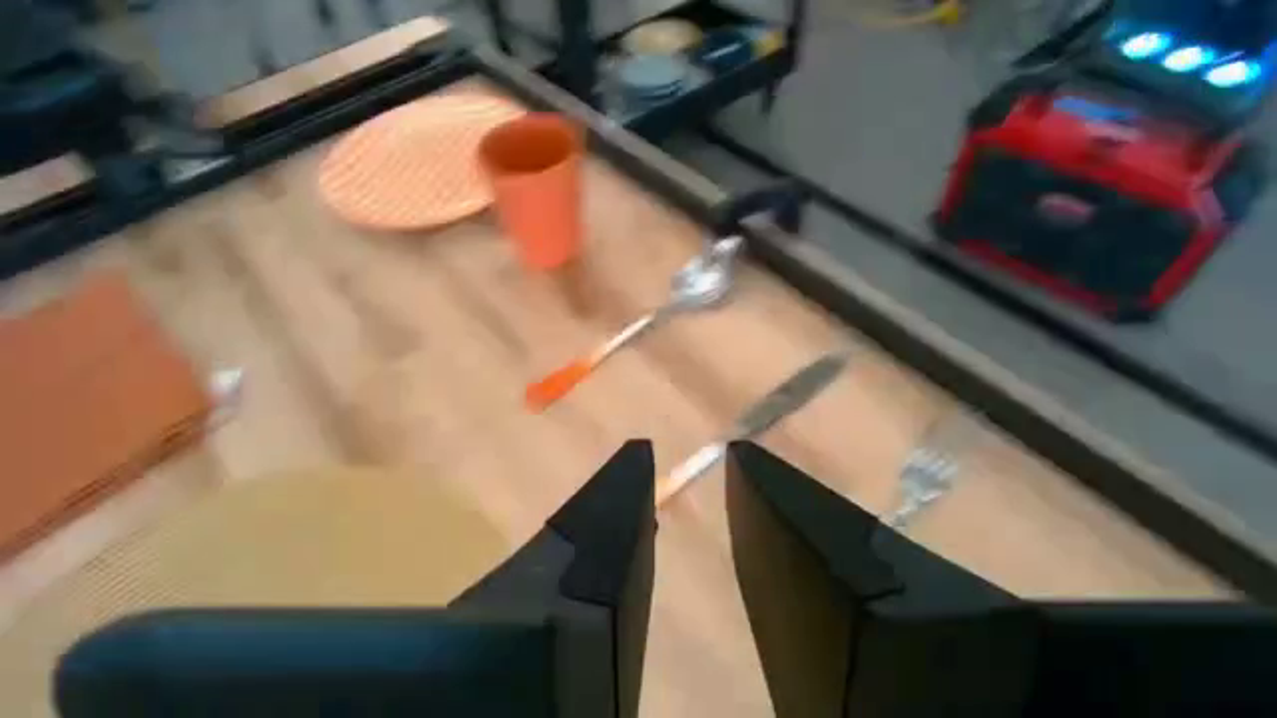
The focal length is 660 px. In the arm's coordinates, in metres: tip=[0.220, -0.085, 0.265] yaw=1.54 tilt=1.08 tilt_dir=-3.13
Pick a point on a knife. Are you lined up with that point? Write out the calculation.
Knife: pixel (805, 385)
Where the gripper would land, going straight down: below the picture
Gap right in the picture: about 0.086 m
Gap up in the picture: about 0.229 m
Picture right, in the arm's axes = (cos(yaw), sin(yaw)) = (cos(1.54), sin(1.54)) = (0.031, 1.000)
Picture up, in the arm's axes = (-sin(yaw), cos(yaw)) = (-1.000, 0.031)
Move = gap right * picture right + gap up * picture up = 0.086 * (0.031, 1.000) + 0.229 * (-1.000, 0.031) = (-0.226, 0.093) m
Goal = tip + move = (0.220, -0.085) + (-0.226, 0.093) = (-0.006, 0.008) m
Length of the move = sqrt((-0.226)^2 + 0.093^2) = 0.244 m
Lined up (within 0.02 m)? 0.244 >= 0.02, so no
